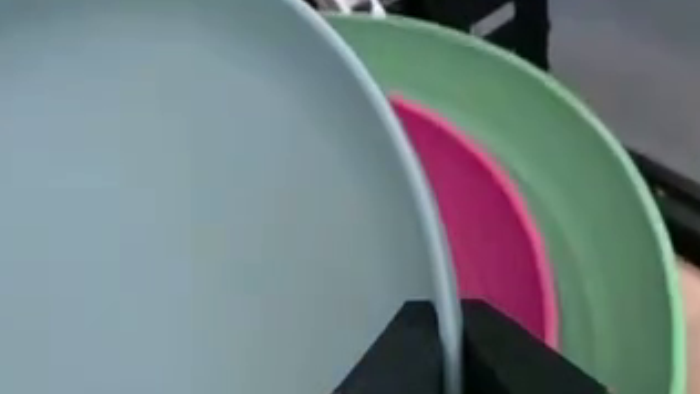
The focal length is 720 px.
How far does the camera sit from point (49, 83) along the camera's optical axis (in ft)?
0.519

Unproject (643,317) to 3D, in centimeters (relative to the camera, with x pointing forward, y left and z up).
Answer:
(15.8, -6.6, -2.7)

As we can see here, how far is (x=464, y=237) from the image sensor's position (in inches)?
7.65

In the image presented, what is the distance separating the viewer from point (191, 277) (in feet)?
0.487

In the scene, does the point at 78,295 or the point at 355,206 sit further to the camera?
the point at 78,295

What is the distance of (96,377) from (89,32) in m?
0.073

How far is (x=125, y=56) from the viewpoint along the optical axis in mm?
153

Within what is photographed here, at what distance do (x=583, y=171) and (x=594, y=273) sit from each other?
0.029 metres

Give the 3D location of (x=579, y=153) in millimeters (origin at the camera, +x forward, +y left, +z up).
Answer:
(192, -62, 12)

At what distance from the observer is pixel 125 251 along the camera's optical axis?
15.4 cm

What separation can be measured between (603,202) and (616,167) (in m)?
0.010

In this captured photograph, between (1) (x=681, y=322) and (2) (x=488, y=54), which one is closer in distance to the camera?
(1) (x=681, y=322)

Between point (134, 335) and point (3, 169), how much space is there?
0.048m

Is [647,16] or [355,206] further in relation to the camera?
[647,16]

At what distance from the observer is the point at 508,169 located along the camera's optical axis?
204 mm

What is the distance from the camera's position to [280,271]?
0.138 meters

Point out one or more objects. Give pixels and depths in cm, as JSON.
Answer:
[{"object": "magenta plate", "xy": [490, 231], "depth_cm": 18.8}, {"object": "grey-blue plate", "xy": [38, 220], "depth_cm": 15.9}, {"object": "green plate", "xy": [612, 277], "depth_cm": 17.0}]

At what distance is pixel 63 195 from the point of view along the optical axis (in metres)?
0.158
